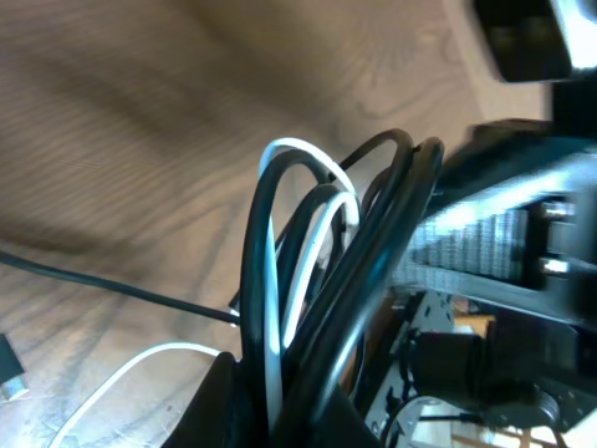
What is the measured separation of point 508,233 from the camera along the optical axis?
0.149 meters

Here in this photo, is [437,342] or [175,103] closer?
[175,103]

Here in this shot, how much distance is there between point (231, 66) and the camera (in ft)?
1.062

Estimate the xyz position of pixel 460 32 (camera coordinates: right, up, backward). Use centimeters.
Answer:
(29.0, 34.4, -75.2)

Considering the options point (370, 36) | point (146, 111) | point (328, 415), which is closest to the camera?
point (328, 415)

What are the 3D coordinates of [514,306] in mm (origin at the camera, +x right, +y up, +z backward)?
(78, -30, -154)

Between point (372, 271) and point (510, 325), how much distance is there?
0.996 ft

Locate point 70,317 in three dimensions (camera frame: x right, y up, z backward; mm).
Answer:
(-123, -50, -206)

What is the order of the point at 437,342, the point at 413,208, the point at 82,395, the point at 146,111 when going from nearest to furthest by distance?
the point at 413,208, the point at 82,395, the point at 146,111, the point at 437,342

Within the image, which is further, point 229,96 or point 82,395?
point 229,96

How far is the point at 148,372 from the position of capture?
0.234 meters

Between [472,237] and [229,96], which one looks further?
[229,96]

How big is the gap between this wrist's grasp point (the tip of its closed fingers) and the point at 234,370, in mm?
20

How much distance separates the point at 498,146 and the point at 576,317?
67 mm

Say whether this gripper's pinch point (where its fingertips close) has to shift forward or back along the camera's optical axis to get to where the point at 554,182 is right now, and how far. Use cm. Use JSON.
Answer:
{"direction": "forward", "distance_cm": 4.5}

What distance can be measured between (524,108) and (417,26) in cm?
28.1

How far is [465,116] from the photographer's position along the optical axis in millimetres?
734

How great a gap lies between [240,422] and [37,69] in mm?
230

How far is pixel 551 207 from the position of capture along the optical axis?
144 millimetres

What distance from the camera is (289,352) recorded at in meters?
0.079

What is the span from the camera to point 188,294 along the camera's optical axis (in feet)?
0.864

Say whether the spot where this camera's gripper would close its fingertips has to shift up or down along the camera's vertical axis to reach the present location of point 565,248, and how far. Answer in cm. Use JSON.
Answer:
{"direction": "up", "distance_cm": 2.6}

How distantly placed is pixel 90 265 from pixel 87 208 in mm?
33

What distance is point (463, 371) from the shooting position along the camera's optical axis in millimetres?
344

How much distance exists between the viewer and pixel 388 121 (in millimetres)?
513

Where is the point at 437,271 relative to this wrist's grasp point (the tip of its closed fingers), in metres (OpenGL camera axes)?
(0.060, 0.016, -0.058)
